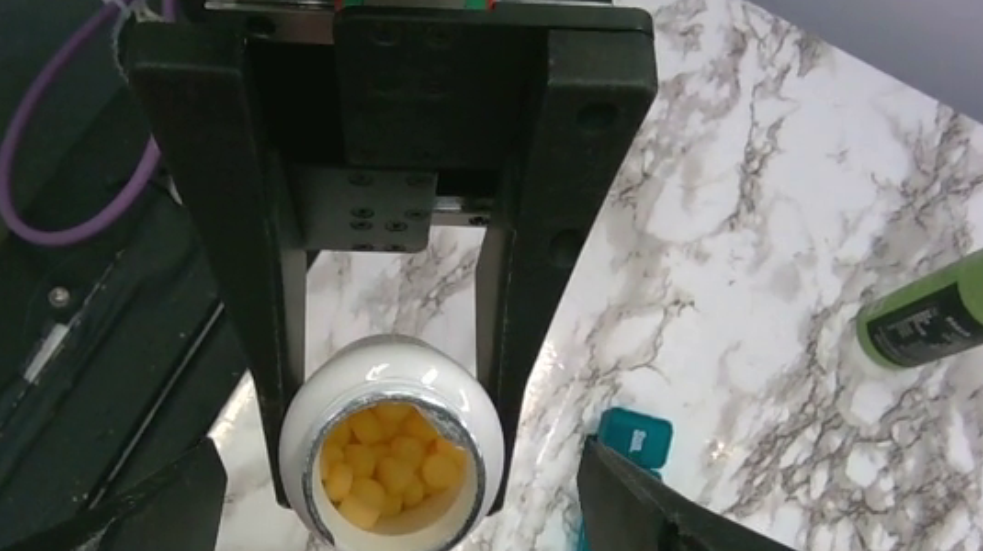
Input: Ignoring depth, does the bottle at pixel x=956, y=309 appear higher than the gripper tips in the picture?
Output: yes
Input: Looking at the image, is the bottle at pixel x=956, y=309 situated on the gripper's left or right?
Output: right
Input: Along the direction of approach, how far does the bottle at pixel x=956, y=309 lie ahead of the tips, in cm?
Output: 20 centimetres
